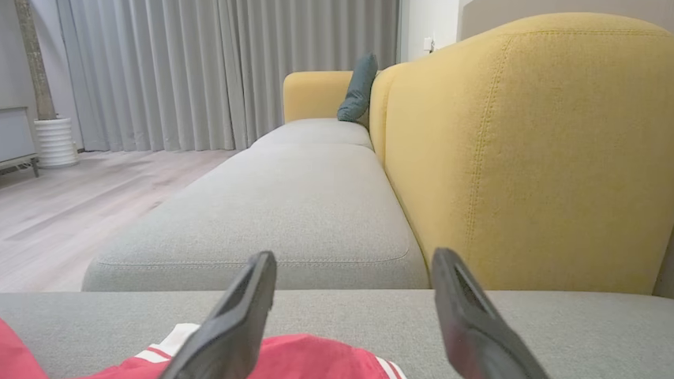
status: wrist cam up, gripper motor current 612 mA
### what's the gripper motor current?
612 mA

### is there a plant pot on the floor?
yes, a white one

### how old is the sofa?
Can't tell the sofa's age from a photo.

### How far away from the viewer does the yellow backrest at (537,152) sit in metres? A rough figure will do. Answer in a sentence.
Its depth is about 0.5 m.

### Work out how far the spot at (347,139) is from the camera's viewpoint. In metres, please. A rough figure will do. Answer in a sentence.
The camera is 1.8 m from the spot at (347,139).

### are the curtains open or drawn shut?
drawn shut

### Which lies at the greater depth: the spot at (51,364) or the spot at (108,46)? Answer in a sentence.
The more distant is the spot at (108,46).

